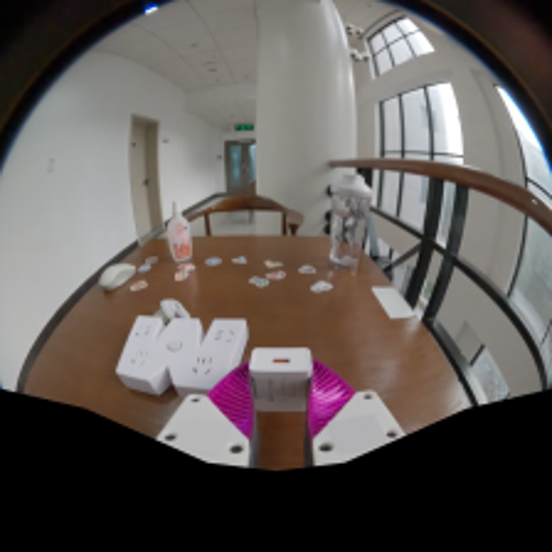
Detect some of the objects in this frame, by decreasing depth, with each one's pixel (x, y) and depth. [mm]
1. wooden chair: [292, 220]; 886 mm
2. white glue bottle: [178, 227]; 459 mm
3. small sticker: [259, 282]; 419 mm
4. small sticker: [321, 287]; 406 mm
5. clear plastic bottle: [351, 195]; 385 mm
6. white computer mouse: [114, 277]; 373 mm
7. white card: [393, 301]; 357 mm

